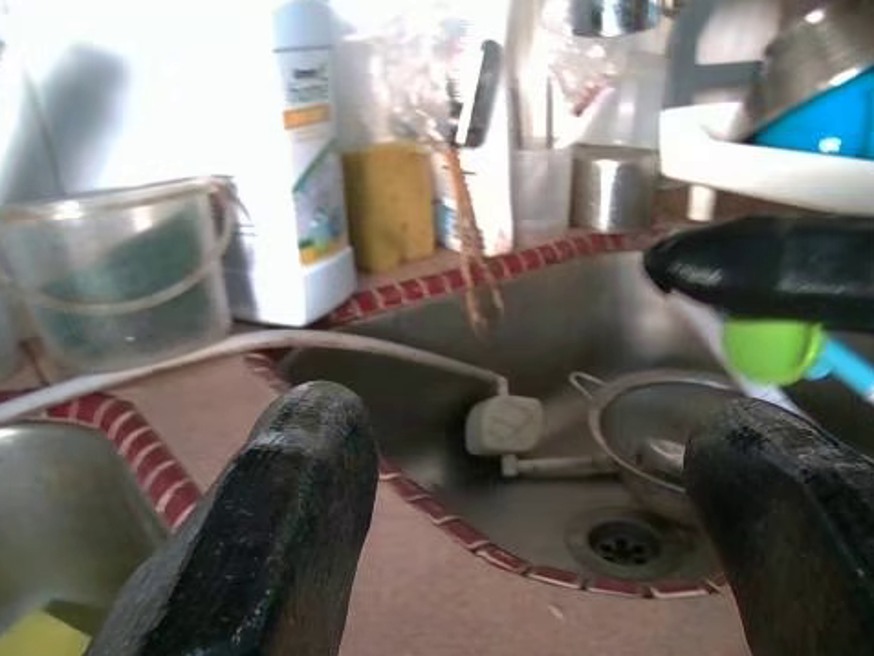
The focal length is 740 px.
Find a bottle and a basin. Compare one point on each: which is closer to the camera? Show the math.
Bottle: pixel (288, 264), depth ≈ 44.5 cm
Basin: pixel (590, 316), depth ≈ 65.8 cm
Depths: 44.5 < 65.8
Closer to the camera: bottle
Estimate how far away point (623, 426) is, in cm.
58.5
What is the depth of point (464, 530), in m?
0.281
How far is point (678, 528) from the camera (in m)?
0.530
